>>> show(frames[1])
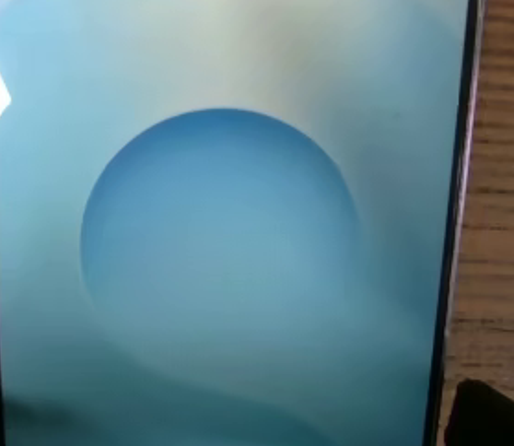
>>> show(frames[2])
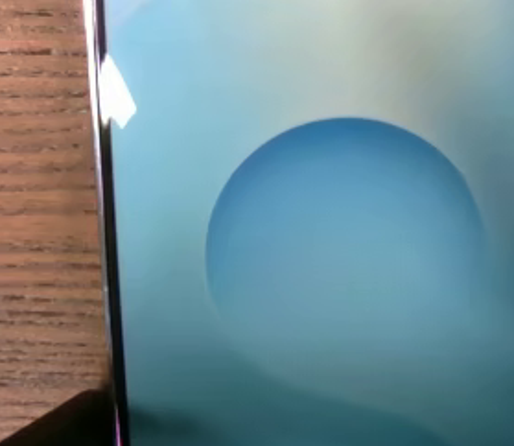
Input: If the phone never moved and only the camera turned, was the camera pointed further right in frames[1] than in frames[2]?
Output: Yes
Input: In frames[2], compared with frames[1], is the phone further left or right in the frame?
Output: Right
